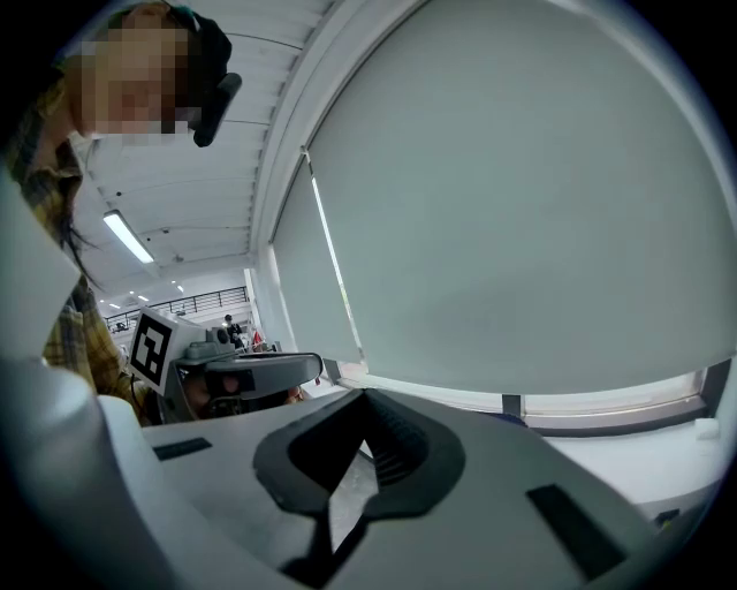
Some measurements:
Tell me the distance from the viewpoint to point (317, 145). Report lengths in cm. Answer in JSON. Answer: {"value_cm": 103.2}
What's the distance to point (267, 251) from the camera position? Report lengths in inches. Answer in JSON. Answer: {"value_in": 94.5}
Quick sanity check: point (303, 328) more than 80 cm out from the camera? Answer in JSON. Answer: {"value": true}
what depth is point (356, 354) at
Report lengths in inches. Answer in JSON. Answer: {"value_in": 44.4}
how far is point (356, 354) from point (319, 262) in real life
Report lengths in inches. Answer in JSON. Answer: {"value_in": 28.6}
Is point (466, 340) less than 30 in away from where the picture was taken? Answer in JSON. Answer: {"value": true}
